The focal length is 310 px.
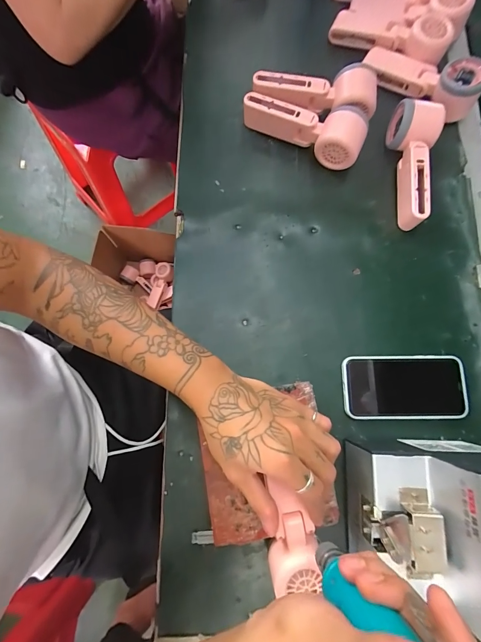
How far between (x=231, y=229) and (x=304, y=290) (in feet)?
0.427

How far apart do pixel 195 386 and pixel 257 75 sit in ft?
1.391

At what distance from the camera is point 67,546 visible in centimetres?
43.1

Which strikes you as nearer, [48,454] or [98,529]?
[48,454]

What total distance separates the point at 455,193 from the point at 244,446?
1.435 ft

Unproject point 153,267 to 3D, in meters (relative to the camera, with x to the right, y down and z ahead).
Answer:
(-0.308, -0.190, 1.114)

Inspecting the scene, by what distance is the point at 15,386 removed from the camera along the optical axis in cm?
32.5

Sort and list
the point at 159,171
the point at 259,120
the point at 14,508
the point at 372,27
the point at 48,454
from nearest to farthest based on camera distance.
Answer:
the point at 14,508, the point at 48,454, the point at 259,120, the point at 372,27, the point at 159,171

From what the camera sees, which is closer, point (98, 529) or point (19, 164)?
point (98, 529)

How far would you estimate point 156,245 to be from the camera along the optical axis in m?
1.033

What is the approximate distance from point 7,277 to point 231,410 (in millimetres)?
245

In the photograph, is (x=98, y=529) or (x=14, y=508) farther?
(x=98, y=529)

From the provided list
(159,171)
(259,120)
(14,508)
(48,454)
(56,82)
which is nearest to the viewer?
(14,508)

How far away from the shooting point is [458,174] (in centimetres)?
43.4

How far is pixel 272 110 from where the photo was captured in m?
0.425

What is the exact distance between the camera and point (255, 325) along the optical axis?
409 mm

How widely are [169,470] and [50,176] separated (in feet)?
4.294

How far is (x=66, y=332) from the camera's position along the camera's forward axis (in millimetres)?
330

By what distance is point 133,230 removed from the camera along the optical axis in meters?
0.949

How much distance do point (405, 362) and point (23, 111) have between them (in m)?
1.567

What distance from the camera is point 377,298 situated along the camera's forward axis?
0.414 metres

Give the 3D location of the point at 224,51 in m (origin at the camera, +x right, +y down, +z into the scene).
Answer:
(-0.029, -0.485, 0.566)

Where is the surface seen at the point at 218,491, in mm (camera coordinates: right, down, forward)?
(-23, 177, 327)
